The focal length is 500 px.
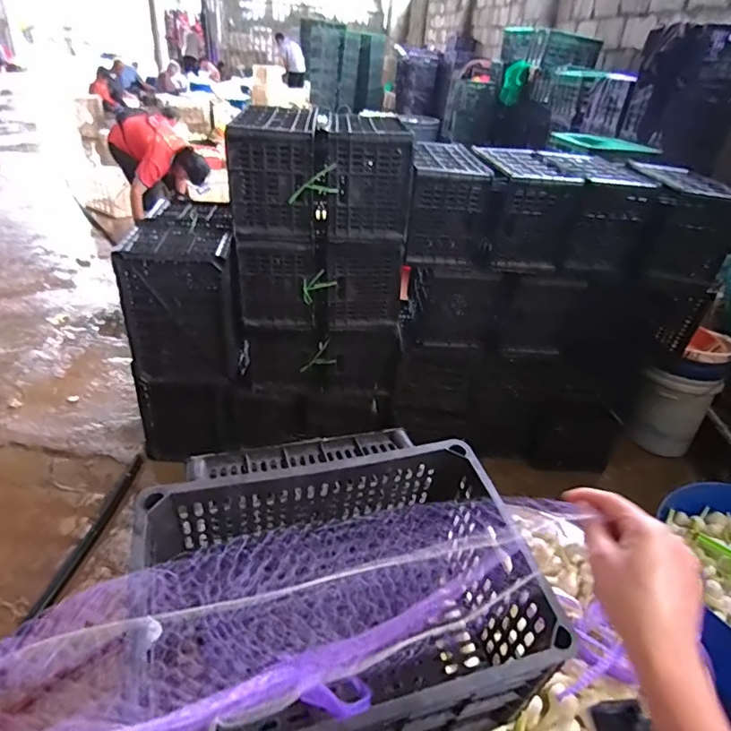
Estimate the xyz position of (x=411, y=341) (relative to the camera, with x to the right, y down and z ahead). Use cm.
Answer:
(15.3, -7.9, 164.7)

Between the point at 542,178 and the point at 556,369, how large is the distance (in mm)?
709

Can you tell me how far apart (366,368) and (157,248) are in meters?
0.744

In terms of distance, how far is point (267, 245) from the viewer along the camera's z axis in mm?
1419

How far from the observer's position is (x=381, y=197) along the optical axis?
1.367 meters

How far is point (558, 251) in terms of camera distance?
155.2 centimetres

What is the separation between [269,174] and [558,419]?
135.2cm

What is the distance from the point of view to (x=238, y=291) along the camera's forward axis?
1475mm

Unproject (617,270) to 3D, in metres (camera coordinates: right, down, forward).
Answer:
(0.807, -0.305, 1.592)

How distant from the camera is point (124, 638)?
0.978 ft

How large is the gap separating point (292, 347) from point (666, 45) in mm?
2126

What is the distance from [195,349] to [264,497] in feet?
3.380

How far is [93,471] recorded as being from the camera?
6.051ft

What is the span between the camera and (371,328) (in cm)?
159.8

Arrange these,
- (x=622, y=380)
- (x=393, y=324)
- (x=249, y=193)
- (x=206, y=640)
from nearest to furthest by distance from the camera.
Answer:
(x=206, y=640), (x=249, y=193), (x=393, y=324), (x=622, y=380)

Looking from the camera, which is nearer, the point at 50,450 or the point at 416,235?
the point at 416,235

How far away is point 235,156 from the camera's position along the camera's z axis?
129.0cm

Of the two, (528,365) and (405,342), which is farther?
(528,365)

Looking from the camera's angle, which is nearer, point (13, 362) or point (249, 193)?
point (249, 193)

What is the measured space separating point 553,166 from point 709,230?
19.57 inches

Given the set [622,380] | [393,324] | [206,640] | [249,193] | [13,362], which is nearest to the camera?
[206,640]

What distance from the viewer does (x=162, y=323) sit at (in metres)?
1.475

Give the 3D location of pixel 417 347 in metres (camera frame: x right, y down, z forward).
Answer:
(0.172, -0.061, 1.662)
